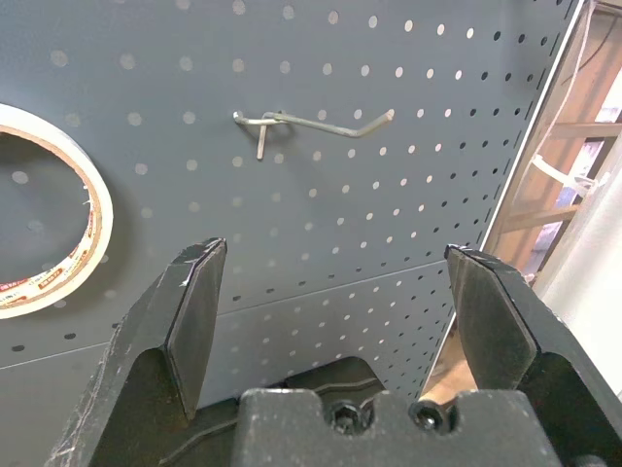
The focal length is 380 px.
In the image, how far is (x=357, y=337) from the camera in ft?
1.136

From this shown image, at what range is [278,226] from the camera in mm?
252

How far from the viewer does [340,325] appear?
32.8 cm

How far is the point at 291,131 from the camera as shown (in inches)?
8.87

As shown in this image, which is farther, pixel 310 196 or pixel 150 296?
pixel 310 196

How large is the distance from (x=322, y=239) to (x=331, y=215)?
1.9 cm

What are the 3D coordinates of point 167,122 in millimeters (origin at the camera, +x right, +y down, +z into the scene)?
(-69, -55, 192)

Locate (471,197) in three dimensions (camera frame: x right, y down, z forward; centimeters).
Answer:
(14.4, -2.9, 33.1)

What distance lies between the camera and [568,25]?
0.287 m

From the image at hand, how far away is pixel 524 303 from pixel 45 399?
0.267 meters

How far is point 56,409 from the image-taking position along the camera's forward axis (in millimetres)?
239

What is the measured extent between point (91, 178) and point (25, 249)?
5.2cm

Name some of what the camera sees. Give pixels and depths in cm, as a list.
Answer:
- white tape roll [100, 213]: 18.3 cm

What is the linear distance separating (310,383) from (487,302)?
257 mm

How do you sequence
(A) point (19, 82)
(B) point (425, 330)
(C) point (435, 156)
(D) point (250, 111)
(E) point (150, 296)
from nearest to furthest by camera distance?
(E) point (150, 296)
(A) point (19, 82)
(D) point (250, 111)
(C) point (435, 156)
(B) point (425, 330)

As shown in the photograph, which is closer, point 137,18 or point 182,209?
point 137,18

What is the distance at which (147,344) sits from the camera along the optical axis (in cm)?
7.9

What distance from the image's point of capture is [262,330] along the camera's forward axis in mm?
289
